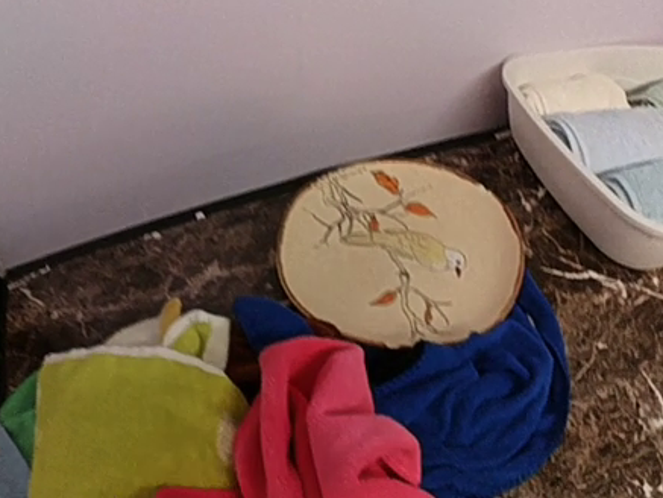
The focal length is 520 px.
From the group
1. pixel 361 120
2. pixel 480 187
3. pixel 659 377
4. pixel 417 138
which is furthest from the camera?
pixel 417 138

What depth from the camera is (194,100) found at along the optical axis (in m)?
0.428

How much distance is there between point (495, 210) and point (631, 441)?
0.221 metres

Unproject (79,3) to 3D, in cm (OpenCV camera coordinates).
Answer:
(-18.8, -18.4, 32.8)

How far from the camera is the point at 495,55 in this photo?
50.2cm

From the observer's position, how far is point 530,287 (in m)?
0.382

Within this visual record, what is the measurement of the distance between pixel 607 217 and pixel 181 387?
1.124 feet

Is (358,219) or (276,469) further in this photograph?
(358,219)

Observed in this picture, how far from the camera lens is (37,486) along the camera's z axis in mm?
237

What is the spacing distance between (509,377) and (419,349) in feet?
0.223

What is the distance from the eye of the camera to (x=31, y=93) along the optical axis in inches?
14.18

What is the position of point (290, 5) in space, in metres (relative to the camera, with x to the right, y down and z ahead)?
(-0.034, -0.200, 0.395)

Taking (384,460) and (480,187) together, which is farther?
(480,187)

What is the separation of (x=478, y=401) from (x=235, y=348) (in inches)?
6.38

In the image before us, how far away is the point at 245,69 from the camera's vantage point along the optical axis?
42.4 cm

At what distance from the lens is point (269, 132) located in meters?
0.480

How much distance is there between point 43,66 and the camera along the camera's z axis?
1.147ft

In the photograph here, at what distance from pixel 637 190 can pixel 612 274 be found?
7.9 centimetres

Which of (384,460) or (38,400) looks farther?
(38,400)

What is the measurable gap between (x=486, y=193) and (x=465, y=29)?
168mm

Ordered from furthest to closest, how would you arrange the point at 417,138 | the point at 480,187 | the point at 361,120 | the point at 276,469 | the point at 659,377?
the point at 417,138
the point at 361,120
the point at 480,187
the point at 659,377
the point at 276,469

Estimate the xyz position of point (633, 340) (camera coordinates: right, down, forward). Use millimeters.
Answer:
(246, 73, 370)

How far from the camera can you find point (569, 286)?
408mm
